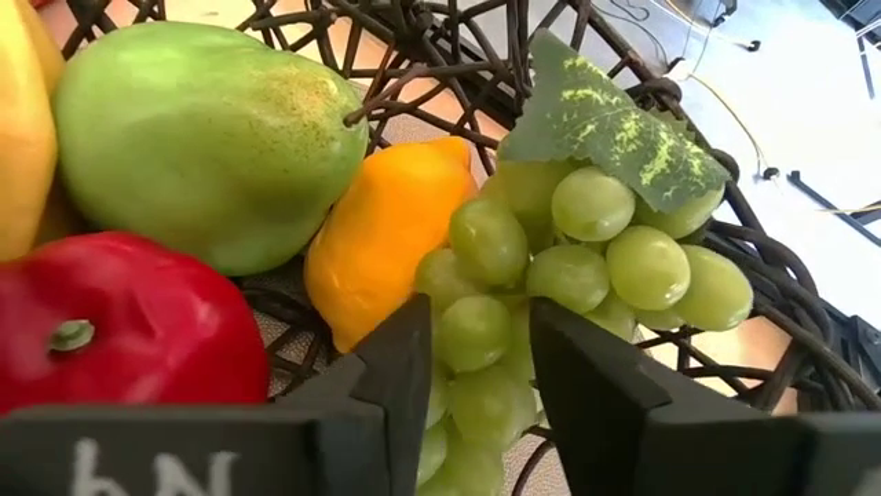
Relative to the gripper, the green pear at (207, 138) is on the left.
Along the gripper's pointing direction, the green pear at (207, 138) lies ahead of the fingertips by 13 millimeters.
